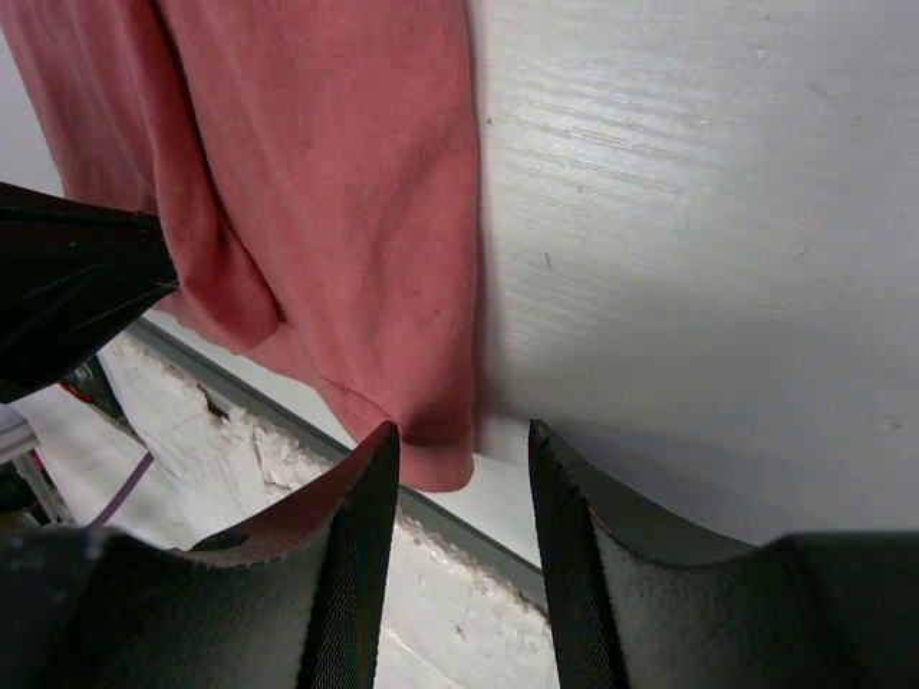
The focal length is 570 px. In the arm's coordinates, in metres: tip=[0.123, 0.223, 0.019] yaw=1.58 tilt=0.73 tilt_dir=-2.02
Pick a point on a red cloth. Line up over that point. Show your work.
Red cloth: pixel (295, 135)
Going straight down, the gripper lands at: (476, 412)
Gap right in the image ≈ -0.049 m
Gap up in the image ≈ 0.066 m
Image right, in the arm's axes = (cos(yaw), sin(yaw)) = (cos(1.58), sin(1.58)) = (-0.009, 1.000)
Image up, in the arm's axes = (-sin(yaw), cos(yaw)) = (-1.000, -0.009)
Move = gap right * image right + gap up * image up = -0.049 * (-0.009, 1.000) + 0.066 * (-1.000, -0.009) = (-0.066, -0.050) m
Goal = tip + move = (0.123, 0.223) + (-0.066, -0.050) = (0.057, 0.173) m
Distance to move = sqrt((-0.066)^2 + (-0.050)^2) = 0.083 m
Lined up before moving (within 0.02 m)? 0.083 >= 0.02, so no
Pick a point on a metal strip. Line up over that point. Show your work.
Metal strip: pixel (227, 391)
Going straight down, the gripper lands at: (476, 412)
Gap right in the image ≈ -0.152 m
Gap up in the image ≈ -0.065 m (as if seen from straight overhead; perspective puts the point's pixel above the landing spot)
Image right, in the arm's axes = (cos(yaw), sin(yaw)) = (cos(1.58), sin(1.58)) = (-0.009, 1.000)
Image up, in the arm's axes = (-sin(yaw), cos(yaw)) = (-1.000, -0.009)
Move = gap right * image right + gap up * image up = -0.152 * (-0.009, 1.000) + (-0.065) * (-1.000, -0.009) = (0.066, -0.151) m
Goal = tip + move = (0.123, 0.223) + (0.066, -0.151) = (0.189, 0.072) m
Distance to move = sqrt(0.066^2 + (-0.151)^2) = 0.165 m
Lined up before moving (within 0.02 m)? 0.165 >= 0.02, so no
